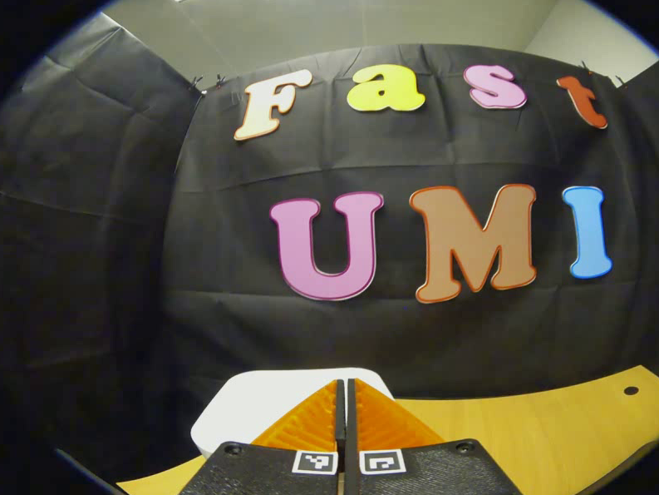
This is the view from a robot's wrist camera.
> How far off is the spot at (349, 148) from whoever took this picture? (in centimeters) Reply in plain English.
It's roughly 65.1 centimeters from the lens.
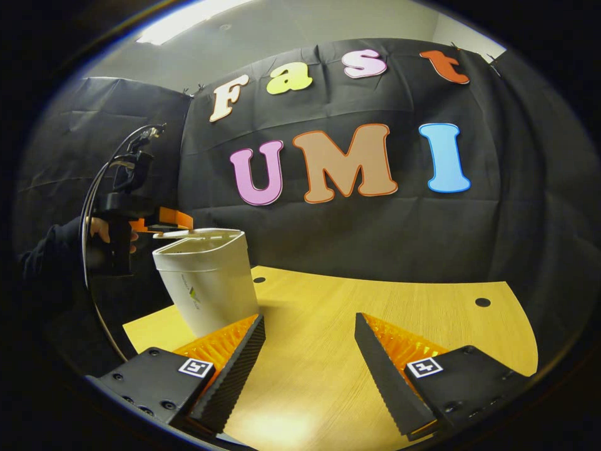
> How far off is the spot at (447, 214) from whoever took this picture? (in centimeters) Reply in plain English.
It's roughly 54.8 centimeters from the lens.
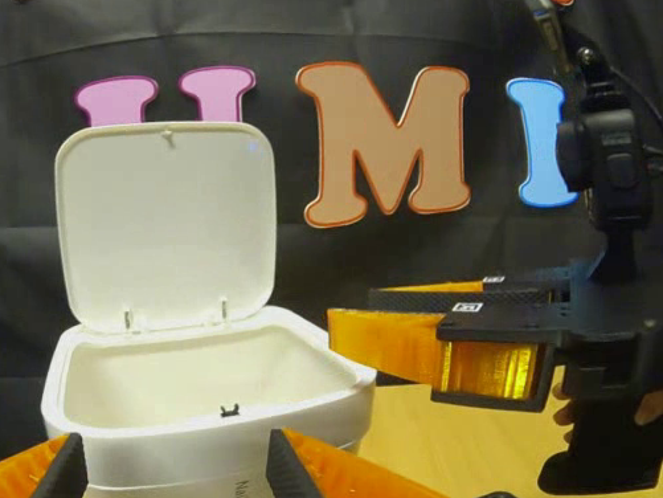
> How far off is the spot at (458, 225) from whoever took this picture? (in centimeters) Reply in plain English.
It's roughly 74.0 centimeters from the lens.
